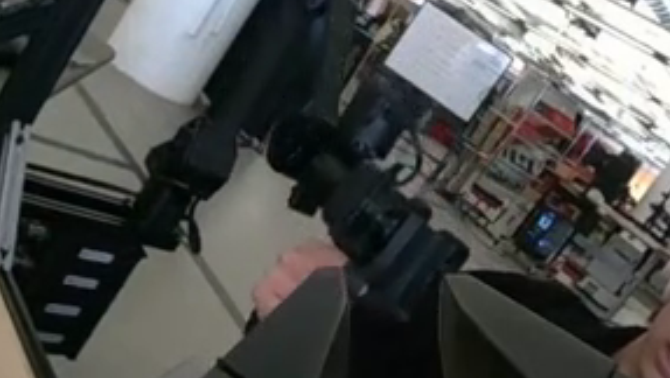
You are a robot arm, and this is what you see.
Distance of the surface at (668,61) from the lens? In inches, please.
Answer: 161.7 inches
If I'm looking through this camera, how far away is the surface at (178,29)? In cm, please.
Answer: 337.0 centimeters
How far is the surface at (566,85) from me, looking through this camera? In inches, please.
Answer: 163.8 inches
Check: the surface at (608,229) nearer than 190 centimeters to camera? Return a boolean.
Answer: False
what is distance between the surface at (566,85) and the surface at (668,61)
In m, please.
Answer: 0.562 meters
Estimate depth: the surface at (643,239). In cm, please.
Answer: 396.5 centimeters
